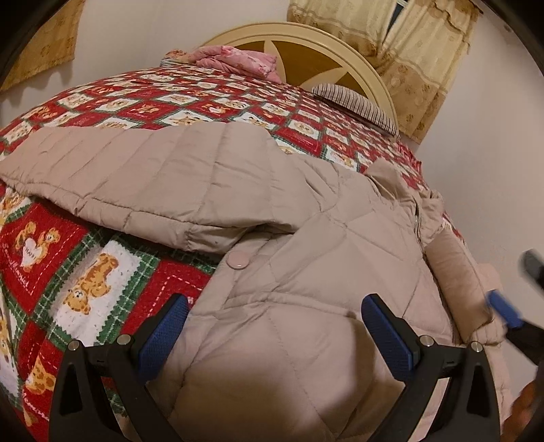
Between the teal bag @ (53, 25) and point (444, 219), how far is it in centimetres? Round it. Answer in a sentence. There isn't a teal bag in this view.
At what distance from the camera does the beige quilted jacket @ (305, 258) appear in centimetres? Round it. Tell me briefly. Roughly 12 centimetres.
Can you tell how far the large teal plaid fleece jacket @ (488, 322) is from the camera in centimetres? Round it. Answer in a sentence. I don't see any large teal plaid fleece jacket in this image.
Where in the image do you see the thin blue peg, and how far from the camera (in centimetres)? There isn't a thin blue peg in this view.
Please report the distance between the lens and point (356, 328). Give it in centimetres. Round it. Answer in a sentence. The camera is 10 centimetres from point (356, 328).
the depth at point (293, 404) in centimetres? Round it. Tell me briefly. Depth: 7 centimetres.
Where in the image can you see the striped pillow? (353, 102)
